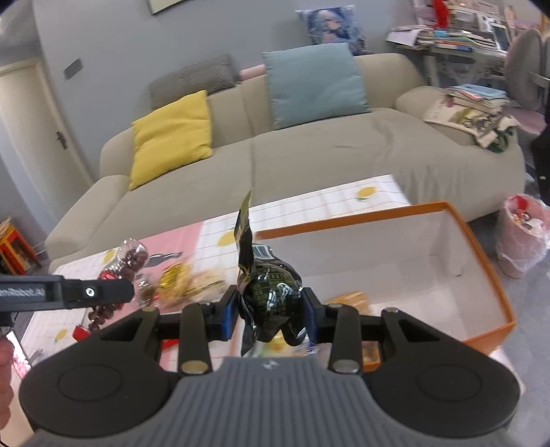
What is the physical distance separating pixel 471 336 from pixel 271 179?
0.659 m

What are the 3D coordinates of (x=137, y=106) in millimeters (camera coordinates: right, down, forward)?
(-839, -784, 1310)

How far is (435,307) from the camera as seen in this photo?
31.4cm

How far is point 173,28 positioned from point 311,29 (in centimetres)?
77.5

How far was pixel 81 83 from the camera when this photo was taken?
115.0 centimetres

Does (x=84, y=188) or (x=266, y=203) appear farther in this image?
(x=84, y=188)

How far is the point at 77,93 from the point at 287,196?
1.693 m

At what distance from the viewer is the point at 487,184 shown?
2.048 feet

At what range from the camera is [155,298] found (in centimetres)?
46.8

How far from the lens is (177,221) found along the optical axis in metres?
0.740

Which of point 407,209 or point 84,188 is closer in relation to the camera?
point 407,209

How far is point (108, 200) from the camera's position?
1.103 metres

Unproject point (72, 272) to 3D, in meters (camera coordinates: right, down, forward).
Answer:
(-0.712, 0.145, 0.707)

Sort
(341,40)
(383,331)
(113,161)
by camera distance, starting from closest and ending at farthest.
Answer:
(383,331), (341,40), (113,161)

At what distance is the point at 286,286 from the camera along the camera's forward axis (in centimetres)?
12.8

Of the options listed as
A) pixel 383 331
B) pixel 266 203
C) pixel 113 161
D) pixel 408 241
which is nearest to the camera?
pixel 383 331

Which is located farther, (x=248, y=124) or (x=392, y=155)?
(x=248, y=124)

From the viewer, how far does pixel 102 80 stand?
1.173 metres

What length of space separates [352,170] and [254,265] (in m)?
0.622

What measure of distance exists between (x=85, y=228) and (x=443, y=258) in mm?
1246

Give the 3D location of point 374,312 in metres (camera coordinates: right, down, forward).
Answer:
(0.151, 0.118, 0.347)

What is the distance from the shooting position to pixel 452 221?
30.2 centimetres

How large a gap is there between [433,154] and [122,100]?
1.680m
